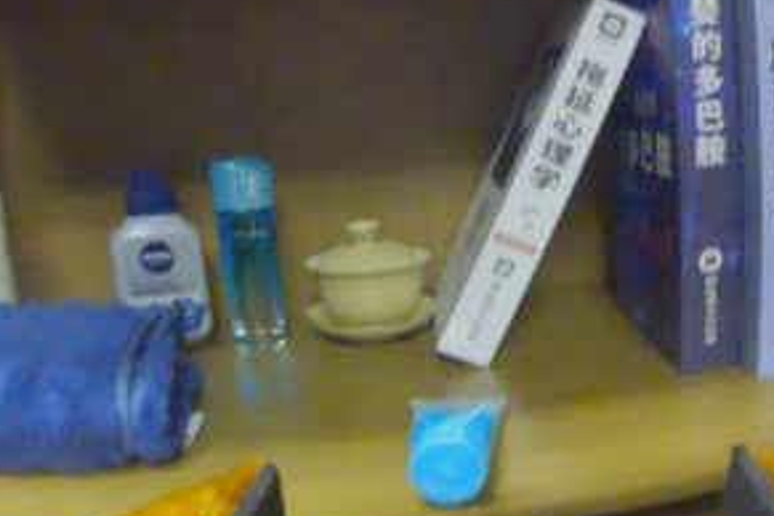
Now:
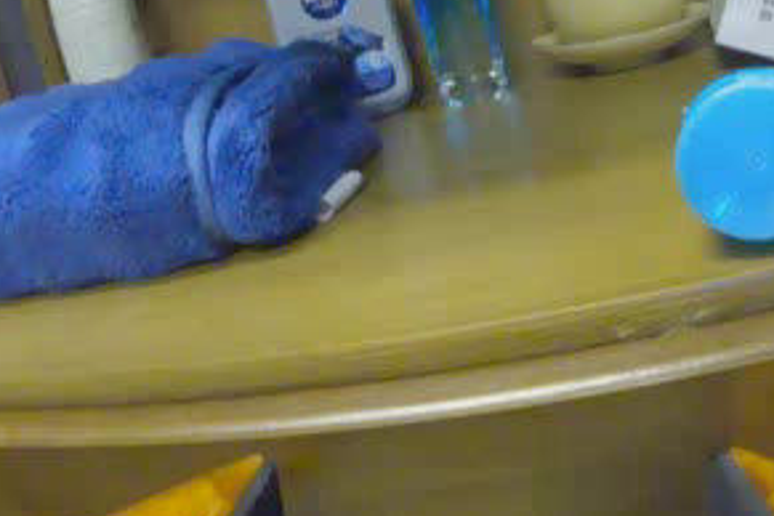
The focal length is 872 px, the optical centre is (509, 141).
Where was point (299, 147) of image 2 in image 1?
[176, 403]
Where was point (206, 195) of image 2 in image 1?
[131, 436]
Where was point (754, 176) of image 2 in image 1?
[443, 478]
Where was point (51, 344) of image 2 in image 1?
out of view
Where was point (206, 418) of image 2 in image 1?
out of view
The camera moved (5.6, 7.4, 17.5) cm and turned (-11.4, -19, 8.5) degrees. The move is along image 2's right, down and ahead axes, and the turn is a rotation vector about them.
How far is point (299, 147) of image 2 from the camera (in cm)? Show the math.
Same point in image 1: (176, 403)
Lens distortion: too large to triangulate
Depth ≈ 26.2 cm
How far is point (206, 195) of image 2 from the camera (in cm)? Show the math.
Same point in image 1: (131, 436)
Lens distortion: too large to triangulate
Depth ≈ 22.7 cm
